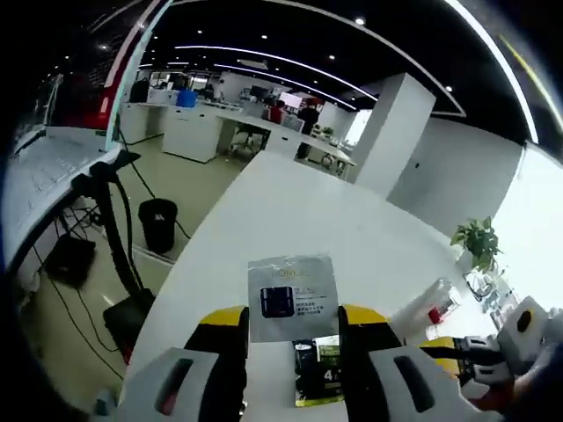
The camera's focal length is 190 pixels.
Query: the depth at point x=178, y=295?
Result: ~0.7 feet
Query: need distance point x=285, y=226 to point x=217, y=154
Result: ~9.4 feet
Query: depth of point x=413, y=136
Result: ~7.2 feet
Query: Is point x=217, y=154 more than 6 feet from where the picture was taken?
Result: yes
Query: point x=430, y=325 further from lens than point x=285, y=226
Result: no
Query: Tell me by how much point x=405, y=208 is farther from the camera than point x=436, y=171.
Result: ~2.0 feet
Query: Estimate the real-world distance between point x=436, y=171 and point x=430, y=325.
Result: ~10.8 feet
